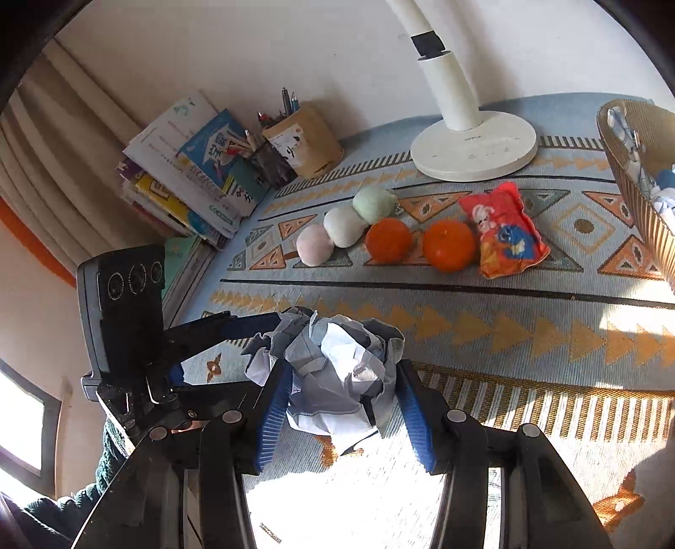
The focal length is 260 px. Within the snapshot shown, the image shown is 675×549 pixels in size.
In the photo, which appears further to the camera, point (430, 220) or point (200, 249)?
point (200, 249)

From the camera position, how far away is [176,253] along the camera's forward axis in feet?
1.590

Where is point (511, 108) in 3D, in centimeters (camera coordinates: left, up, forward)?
(-23.1, 25.7, 22.0)

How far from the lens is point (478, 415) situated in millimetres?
122

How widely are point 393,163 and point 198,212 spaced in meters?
0.359

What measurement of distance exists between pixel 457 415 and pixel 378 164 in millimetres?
338

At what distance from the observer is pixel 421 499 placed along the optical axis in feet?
0.363

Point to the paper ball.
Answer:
[338, 376]

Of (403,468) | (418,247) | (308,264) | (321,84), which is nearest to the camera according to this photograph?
(403,468)

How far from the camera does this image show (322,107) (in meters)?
0.360

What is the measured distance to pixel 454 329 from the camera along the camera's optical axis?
158 mm

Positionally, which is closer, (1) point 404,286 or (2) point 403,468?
(2) point 403,468

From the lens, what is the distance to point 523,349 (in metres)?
0.125

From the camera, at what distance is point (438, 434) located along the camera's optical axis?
0.218 ft

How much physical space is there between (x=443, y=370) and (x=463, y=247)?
8.2 centimetres

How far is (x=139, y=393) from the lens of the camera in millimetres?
108

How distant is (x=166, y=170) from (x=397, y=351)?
49.0 cm

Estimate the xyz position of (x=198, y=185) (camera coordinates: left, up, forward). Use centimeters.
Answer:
(27.3, 21.8, 41.4)
